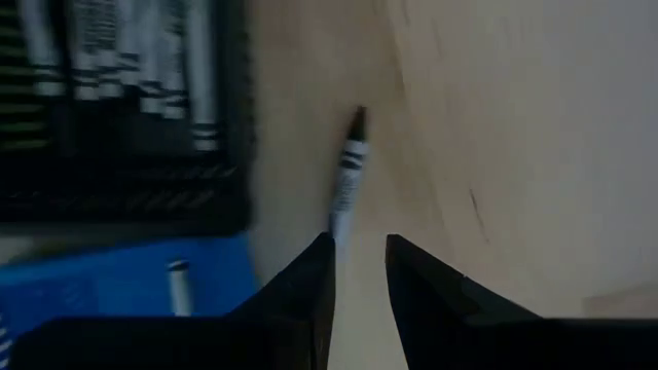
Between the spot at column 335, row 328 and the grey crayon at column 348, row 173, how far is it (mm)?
73
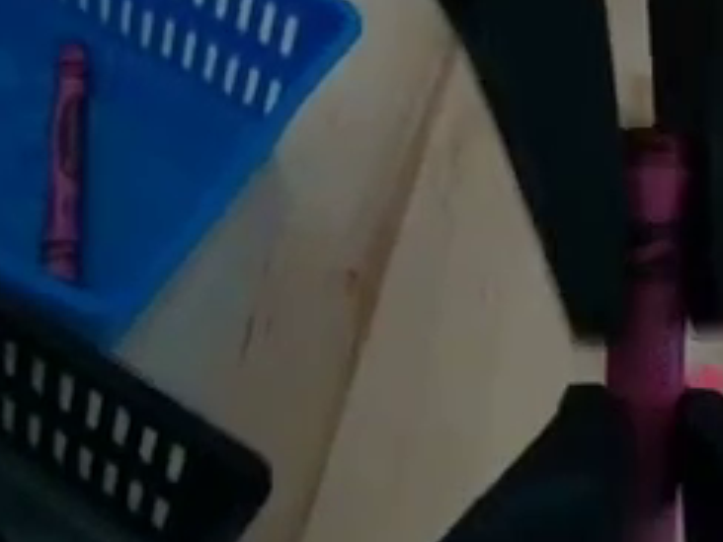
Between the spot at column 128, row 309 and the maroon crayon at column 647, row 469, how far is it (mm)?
140
